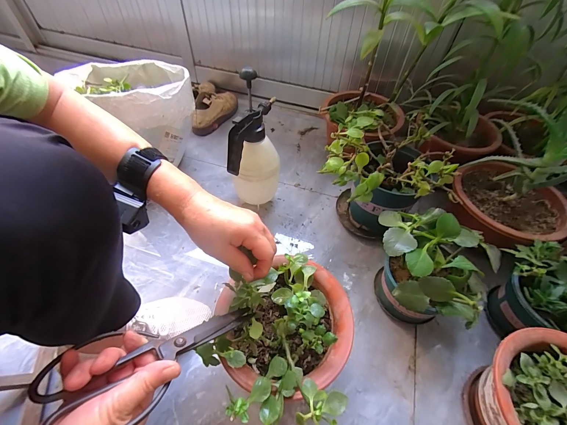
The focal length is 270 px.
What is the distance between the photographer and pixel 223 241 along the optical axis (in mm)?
296

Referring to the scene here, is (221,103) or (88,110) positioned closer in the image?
(88,110)

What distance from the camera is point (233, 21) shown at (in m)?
1.009

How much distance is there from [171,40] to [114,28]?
0.917 feet

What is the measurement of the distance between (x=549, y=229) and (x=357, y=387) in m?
0.495

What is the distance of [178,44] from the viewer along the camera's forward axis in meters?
1.026

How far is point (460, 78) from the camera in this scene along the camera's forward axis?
63.3cm

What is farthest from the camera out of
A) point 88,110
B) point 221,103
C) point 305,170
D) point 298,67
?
point 298,67

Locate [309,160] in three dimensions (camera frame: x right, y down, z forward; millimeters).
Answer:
(80, -161, 832)

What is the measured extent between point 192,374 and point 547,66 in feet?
3.051

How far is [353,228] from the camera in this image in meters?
0.663

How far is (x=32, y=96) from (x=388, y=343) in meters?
0.616

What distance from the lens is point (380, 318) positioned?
0.533m

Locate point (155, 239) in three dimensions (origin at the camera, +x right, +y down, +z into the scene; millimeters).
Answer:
(-299, 63, 631)

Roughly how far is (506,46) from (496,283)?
48.3cm

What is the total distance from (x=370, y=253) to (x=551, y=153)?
0.371 meters

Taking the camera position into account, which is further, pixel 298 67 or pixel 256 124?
pixel 298 67

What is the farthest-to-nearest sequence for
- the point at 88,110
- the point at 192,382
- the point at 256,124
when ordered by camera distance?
the point at 256,124 → the point at 192,382 → the point at 88,110

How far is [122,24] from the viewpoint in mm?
1070

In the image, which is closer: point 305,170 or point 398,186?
point 398,186

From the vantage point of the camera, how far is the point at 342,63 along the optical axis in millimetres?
1167

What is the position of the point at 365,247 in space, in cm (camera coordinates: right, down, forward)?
(19.3, 8.3, 63.3)

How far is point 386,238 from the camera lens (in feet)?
1.356
